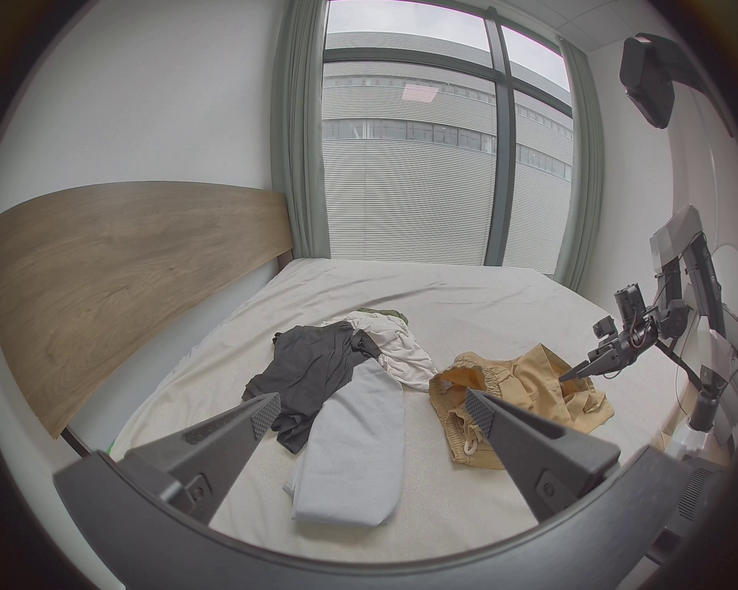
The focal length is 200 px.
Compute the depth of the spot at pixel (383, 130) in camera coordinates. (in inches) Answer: 46.6 in.
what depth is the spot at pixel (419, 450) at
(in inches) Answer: 11.0 in.
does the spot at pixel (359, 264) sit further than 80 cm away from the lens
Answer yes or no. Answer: Yes.
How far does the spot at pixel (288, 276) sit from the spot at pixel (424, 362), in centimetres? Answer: 84.4 cm.
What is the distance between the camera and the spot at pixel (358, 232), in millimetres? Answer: 1464 mm.
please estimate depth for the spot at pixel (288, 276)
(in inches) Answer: 40.3 in.
